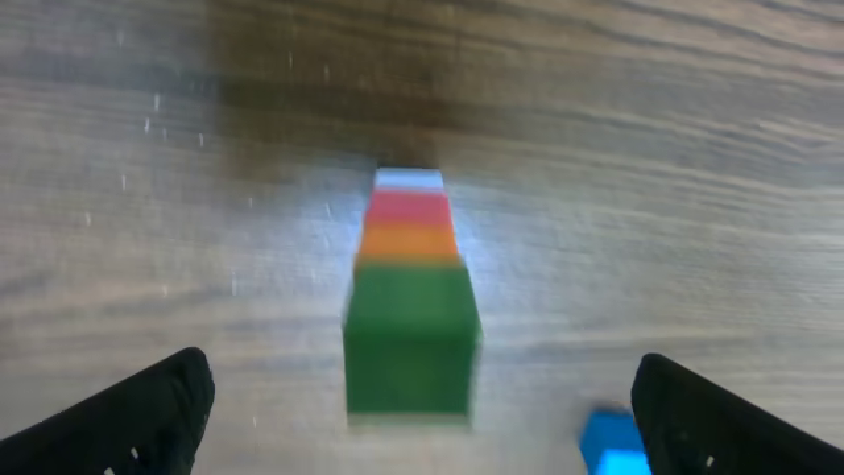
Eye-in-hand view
> Is the green cube at x=410, y=337 under 5.2 centimetres across? Return JSON.
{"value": true}
> To move the green cube at x=410, y=337 onto the spot where the orange cube at x=408, y=242 is, which way and how far in camera left/right, up/down and forward/back? Report lengths in cm. Use signs: + is right and up and forward. Return JSON.
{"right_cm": -0.1, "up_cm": 1.8, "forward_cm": 2.8}
